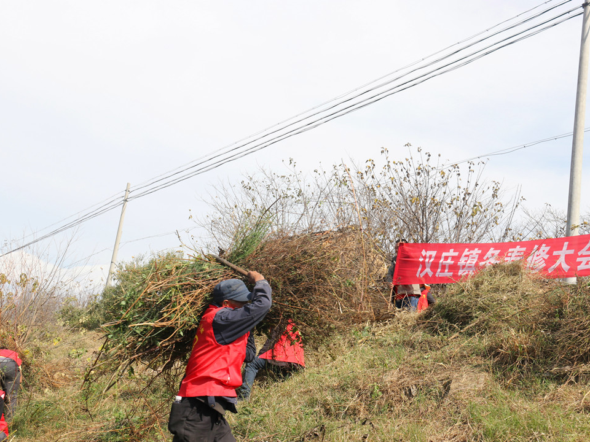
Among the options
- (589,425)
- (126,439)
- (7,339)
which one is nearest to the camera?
(589,425)

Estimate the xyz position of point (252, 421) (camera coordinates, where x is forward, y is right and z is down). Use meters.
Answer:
(4.83, -0.44, 2.08)

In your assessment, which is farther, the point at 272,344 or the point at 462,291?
the point at 462,291

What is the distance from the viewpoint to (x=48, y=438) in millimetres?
5515

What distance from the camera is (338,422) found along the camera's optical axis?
179 inches

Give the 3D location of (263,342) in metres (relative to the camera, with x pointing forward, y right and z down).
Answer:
(7.69, -0.52, 2.00)

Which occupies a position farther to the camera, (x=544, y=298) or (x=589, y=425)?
(x=544, y=298)

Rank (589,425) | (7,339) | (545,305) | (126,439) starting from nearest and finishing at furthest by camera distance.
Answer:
(589,425) → (126,439) → (545,305) → (7,339)

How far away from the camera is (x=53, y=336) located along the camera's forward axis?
8171mm

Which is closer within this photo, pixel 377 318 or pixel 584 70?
pixel 377 318

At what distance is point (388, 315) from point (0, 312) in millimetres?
5455

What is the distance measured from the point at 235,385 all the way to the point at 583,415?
284cm

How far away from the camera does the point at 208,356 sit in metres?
3.46

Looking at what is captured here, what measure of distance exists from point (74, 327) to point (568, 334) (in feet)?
39.4

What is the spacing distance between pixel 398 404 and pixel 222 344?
2.17m

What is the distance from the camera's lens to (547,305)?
5.34 meters

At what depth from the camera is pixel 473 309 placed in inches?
249

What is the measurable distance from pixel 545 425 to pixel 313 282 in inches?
86.6

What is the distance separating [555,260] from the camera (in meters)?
6.99

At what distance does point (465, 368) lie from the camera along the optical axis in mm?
5053

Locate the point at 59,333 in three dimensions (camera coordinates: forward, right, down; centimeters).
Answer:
(942, -470, 225)

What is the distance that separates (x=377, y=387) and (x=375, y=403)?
17 centimetres

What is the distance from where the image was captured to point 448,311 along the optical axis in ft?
21.6
